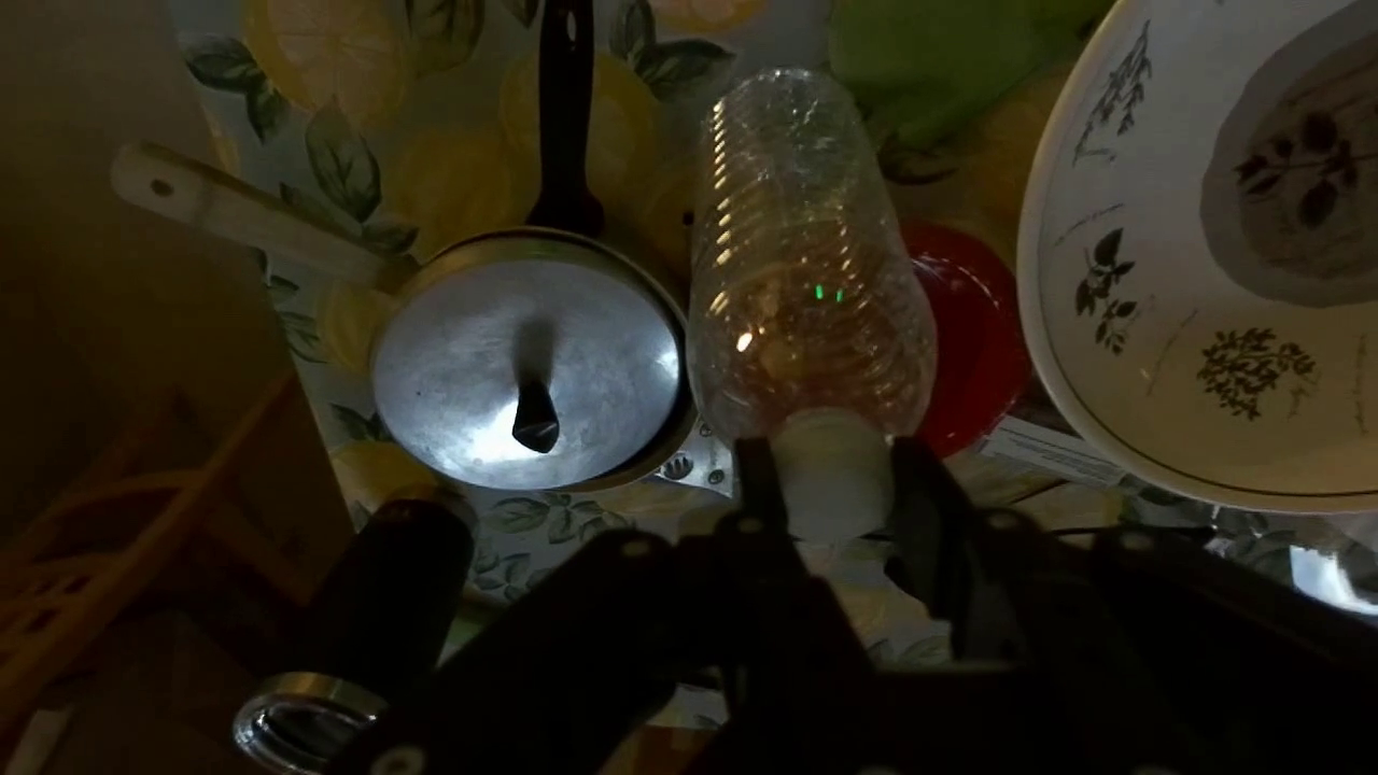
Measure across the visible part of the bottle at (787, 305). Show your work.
Actual size: about 6.0 cm
Edge pixels: (690, 305), (928, 305)
Apparent size = 928 - 690 = 238 px
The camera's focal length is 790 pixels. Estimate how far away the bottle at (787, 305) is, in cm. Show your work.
Distance from the camera = focal length * actual size / apparent size = 790 * 6.0 / 238 = 19.9 cm
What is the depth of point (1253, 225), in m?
0.373
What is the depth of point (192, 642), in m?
1.160
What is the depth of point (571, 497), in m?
0.527
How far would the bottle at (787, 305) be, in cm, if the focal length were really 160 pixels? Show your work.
Distance from the camera = focal length * actual size / apparent size = 160 * 6.0 / 238 = 4.0 cm
